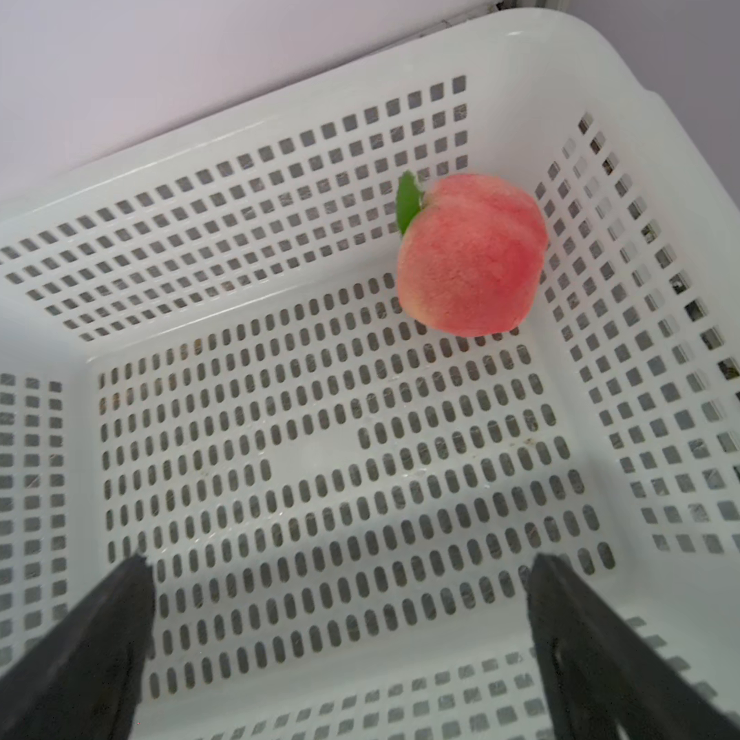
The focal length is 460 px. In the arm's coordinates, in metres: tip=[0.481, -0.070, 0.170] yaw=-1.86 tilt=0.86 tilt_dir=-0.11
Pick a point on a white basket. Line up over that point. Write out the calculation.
White basket: at (565, 36)
Going straight down, the gripper lands at: (397, 548)
Error right in the picture ≈ 0.083 m
Error up in the picture ≈ 0.181 m
Picture right, in the arm's axes = (cos(yaw), sin(yaw)) = (cos(-1.86), sin(-1.86)) = (-0.285, -0.958)
Picture up, in the arm's axes = (-sin(yaw), cos(yaw)) = (0.958, -0.285)
Move = error right * picture right + error up * picture up = 0.083 * (-0.285, -0.958) + 0.181 * (0.958, -0.285) = (0.150, -0.131) m
Goal = tip + move = (0.481, -0.070) + (0.150, -0.131) = (0.631, -0.201) m
Distance to move = sqrt(0.150^2 + (-0.131)^2) = 0.199 m
Lined up before moving (within 0.02 m)? 0.199 >= 0.02, so no
